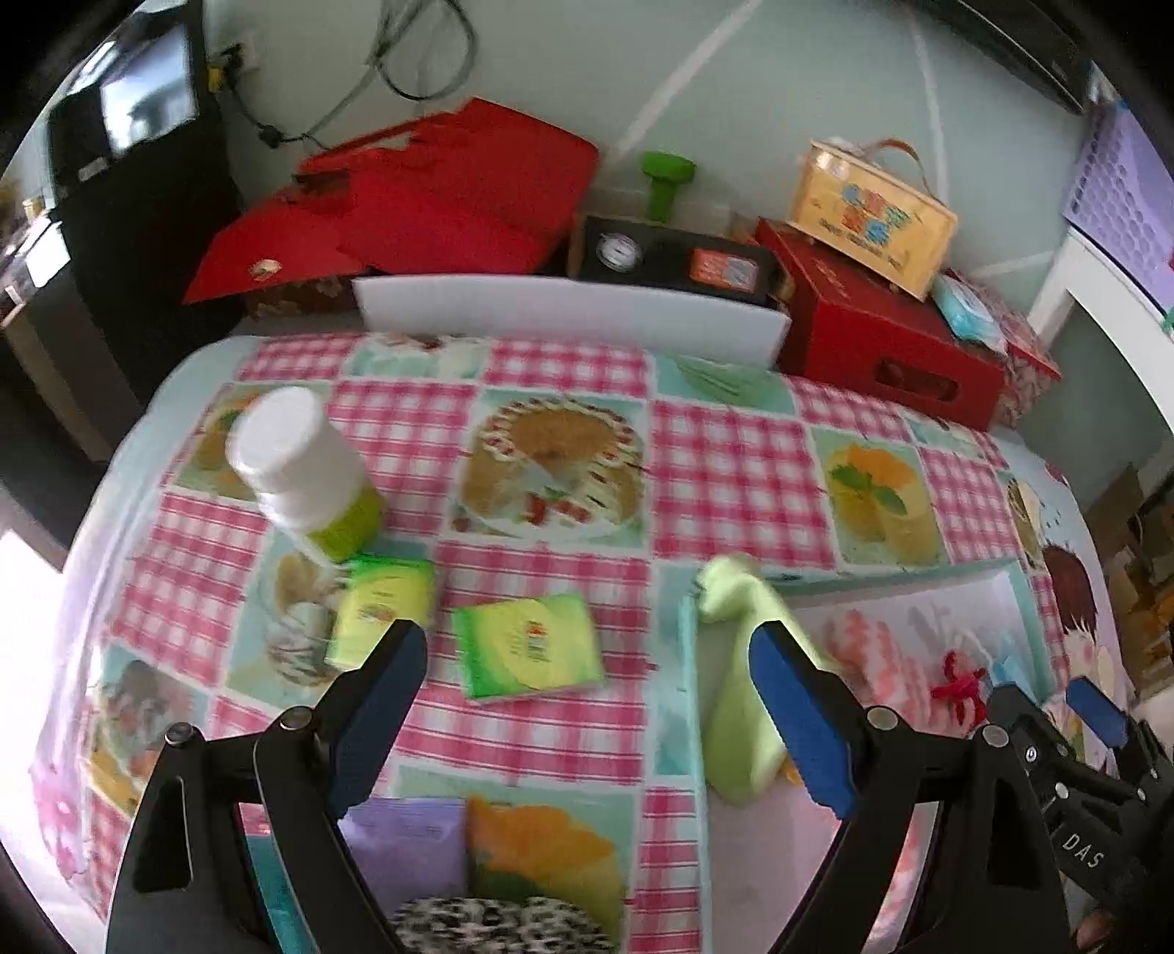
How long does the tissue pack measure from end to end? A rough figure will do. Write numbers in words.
Seven centimetres.
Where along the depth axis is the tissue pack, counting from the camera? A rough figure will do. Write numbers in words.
Twenty centimetres.
